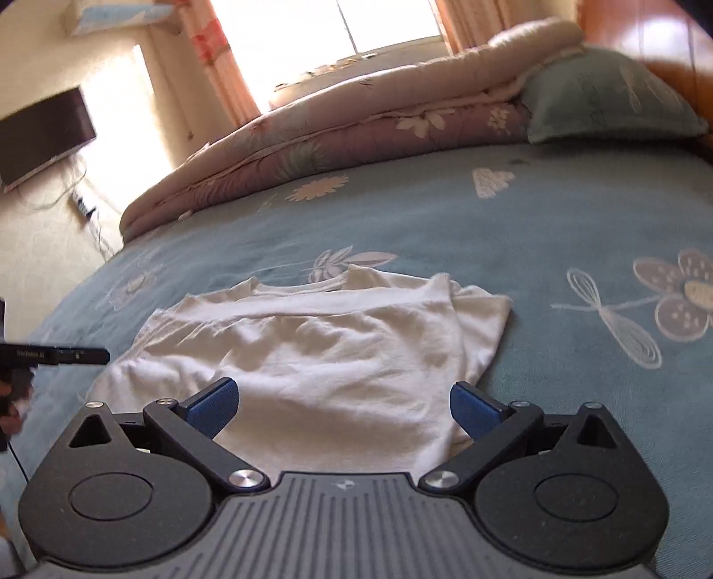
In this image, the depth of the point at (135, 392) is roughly 12.4 inches.
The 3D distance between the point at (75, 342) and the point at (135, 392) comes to 17.5 inches.
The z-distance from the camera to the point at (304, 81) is 83.5 inches.
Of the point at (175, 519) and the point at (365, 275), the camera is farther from the point at (365, 275).
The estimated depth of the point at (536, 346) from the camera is 8.5 inches.
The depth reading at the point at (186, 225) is 38.4 inches.
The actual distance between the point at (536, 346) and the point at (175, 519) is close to 9.6 inches.
